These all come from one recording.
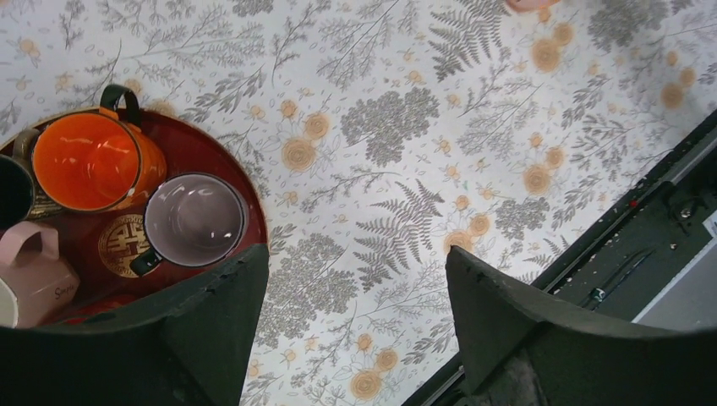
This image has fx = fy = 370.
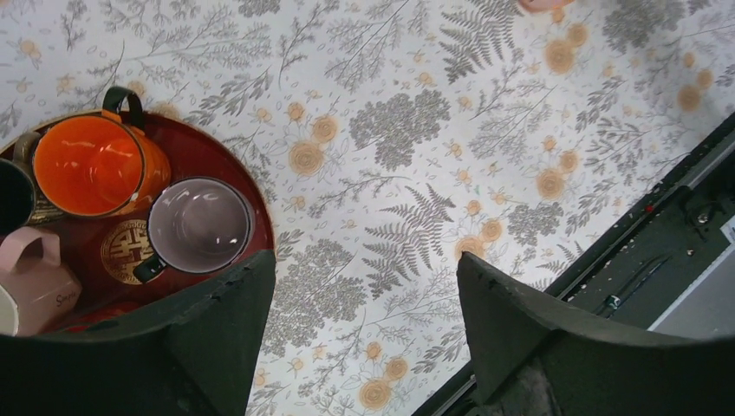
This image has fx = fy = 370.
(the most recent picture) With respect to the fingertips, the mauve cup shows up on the left side of the frame.
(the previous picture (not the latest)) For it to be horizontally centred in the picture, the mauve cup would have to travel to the right.
